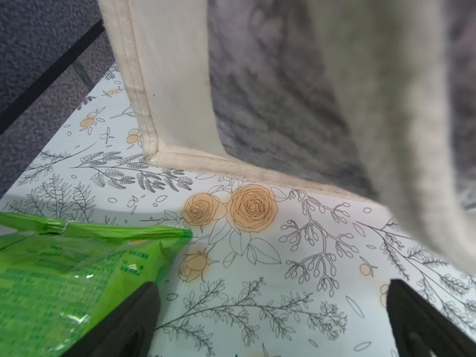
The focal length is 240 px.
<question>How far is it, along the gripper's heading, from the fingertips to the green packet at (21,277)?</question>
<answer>Roughly 1.1 centimeters ahead of the tips.</answer>
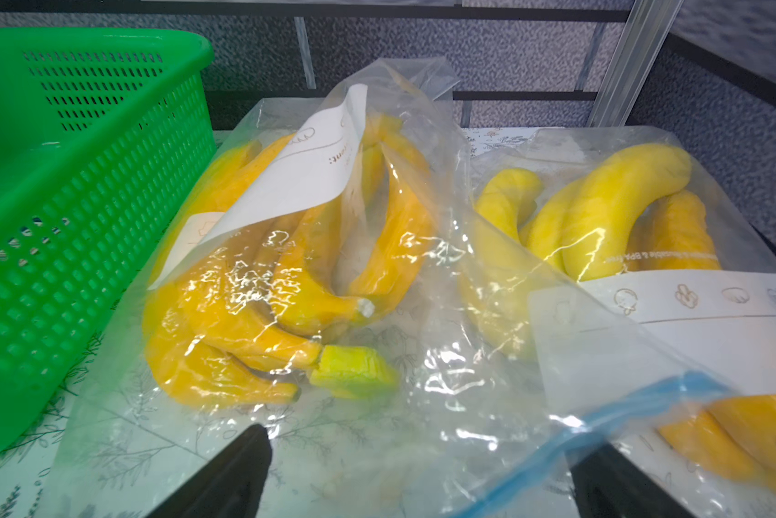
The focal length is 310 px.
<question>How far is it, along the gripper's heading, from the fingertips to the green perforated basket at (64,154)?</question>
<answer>Roughly 9.8 centimeters ahead of the tips.</answer>
